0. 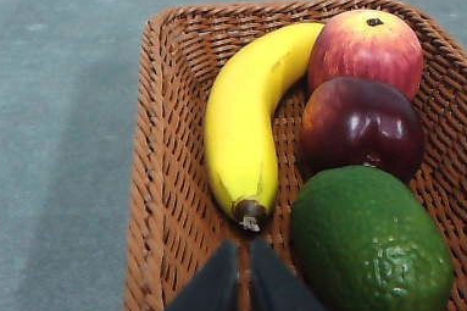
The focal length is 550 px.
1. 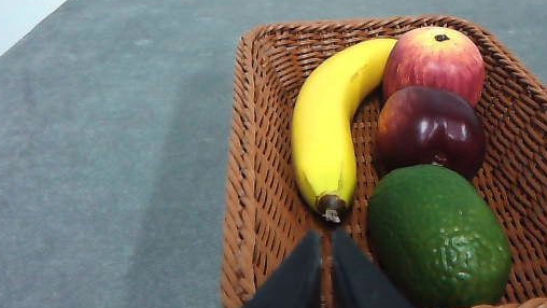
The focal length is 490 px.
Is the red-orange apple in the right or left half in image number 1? right
